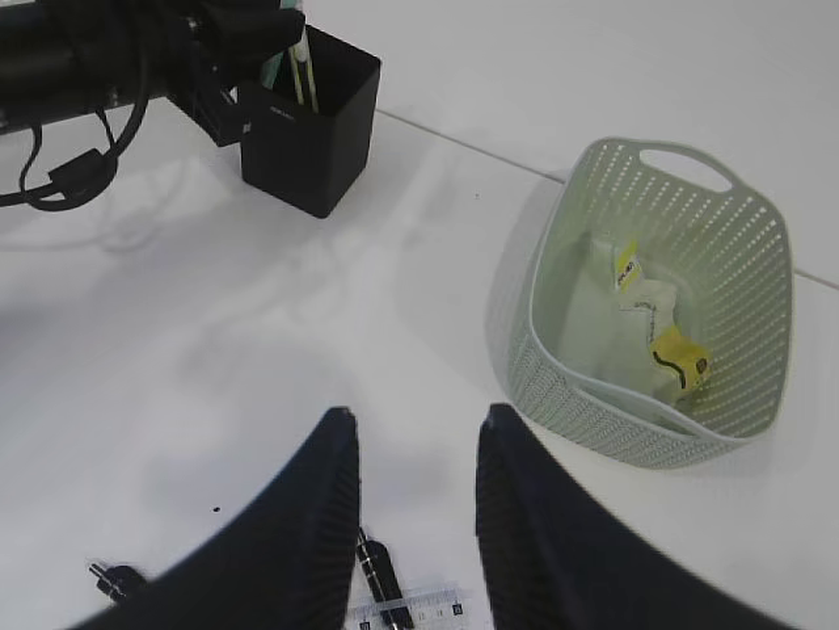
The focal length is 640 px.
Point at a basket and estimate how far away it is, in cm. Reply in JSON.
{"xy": [717, 243], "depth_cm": 48.3}
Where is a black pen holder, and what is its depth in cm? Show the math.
Pixel: (304, 156)
Edges: (269, 193), (344, 42)
Span in pixels = sqrt((344 - 269)^2 + (193 - 42)^2) = 169 px
Real span: about 12.4 cm
Distance = focal length * real span / span in pixels = 640 * 12.4 / 169 = 47.0 cm
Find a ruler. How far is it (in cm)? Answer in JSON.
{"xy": [441, 609], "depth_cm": 34.8}
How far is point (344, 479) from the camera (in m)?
0.096
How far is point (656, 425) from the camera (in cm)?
35.0
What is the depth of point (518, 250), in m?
0.504
